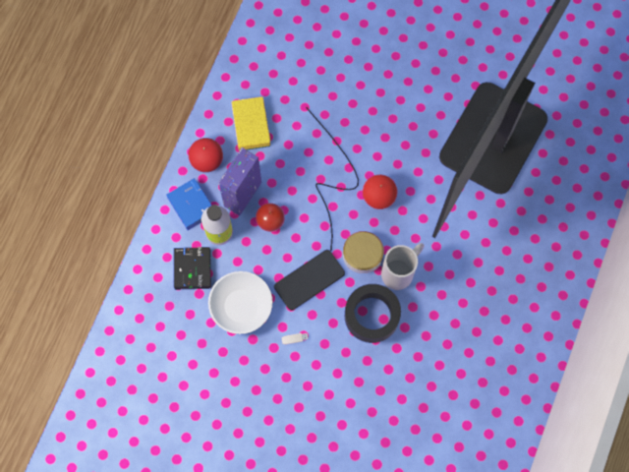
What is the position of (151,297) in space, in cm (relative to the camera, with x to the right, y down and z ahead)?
(-33.8, 12.8, 244.2)

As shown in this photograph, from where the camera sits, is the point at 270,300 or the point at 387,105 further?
the point at 387,105

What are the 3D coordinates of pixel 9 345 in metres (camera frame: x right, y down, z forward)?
(-0.804, 0.289, 3.099)

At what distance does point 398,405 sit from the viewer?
2383 millimetres

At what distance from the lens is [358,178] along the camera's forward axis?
2.51 meters

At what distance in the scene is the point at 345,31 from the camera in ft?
8.56

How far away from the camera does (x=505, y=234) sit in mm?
2483

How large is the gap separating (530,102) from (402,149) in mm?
299

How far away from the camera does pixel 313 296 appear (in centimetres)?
243.7

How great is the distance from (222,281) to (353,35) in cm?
63.2

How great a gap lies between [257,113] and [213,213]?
296 millimetres

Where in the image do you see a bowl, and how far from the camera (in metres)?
[240,302], 2.436 metres

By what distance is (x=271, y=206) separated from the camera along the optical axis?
2444 mm

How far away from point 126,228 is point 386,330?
1066 mm

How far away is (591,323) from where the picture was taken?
230.4cm

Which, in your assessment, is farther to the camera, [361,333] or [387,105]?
[387,105]

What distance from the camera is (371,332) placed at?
7.791 ft
